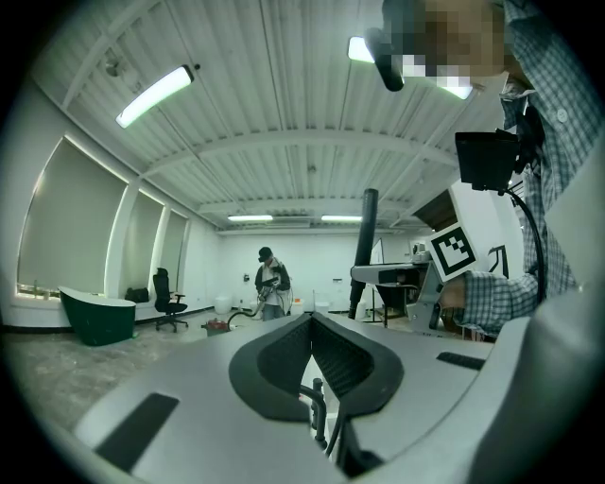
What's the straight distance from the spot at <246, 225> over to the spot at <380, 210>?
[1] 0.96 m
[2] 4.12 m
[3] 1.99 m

2

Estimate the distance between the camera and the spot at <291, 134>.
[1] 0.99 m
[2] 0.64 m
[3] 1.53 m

3

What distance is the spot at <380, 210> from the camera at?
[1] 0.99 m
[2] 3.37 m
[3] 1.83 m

2

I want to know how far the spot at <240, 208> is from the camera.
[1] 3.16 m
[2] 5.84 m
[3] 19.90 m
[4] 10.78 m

1

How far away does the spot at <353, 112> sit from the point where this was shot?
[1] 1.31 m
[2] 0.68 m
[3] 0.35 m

1

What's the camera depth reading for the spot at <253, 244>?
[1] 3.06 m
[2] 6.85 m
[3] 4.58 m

3

